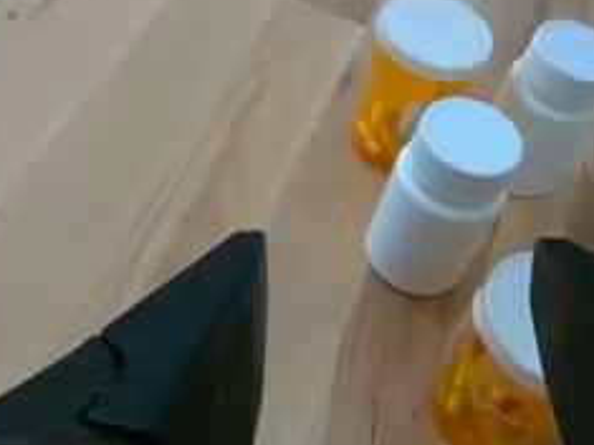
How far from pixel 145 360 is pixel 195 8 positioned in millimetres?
340

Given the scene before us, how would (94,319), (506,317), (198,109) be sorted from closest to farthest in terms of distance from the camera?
(506,317)
(94,319)
(198,109)

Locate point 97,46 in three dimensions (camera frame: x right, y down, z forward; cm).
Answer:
(-8.9, -7.9, 36.3)

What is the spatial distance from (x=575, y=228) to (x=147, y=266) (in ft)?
0.584

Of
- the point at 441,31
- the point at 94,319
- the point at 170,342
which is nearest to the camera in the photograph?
the point at 170,342

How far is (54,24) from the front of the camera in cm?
36.7

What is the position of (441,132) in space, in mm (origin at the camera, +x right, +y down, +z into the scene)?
(48, -30, 268)

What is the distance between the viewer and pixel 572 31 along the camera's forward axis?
1.040 ft

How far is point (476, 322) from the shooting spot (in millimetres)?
239

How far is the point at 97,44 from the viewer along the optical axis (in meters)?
0.364

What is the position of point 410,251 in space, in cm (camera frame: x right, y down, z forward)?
(4.1, 1.0, 29.3)

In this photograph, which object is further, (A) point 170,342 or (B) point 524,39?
(B) point 524,39

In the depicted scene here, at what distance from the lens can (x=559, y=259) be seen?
0.321ft

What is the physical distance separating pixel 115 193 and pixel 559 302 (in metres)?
0.244

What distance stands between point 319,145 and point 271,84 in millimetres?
40

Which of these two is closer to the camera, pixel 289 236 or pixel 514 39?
pixel 289 236

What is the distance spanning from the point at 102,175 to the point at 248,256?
232 millimetres

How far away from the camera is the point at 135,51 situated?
36.5cm

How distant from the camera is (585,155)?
0.375m

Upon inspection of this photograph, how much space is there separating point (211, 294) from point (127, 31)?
30.8cm

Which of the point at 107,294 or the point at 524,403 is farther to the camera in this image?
the point at 107,294

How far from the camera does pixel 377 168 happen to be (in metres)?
0.346

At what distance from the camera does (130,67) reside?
1.177ft
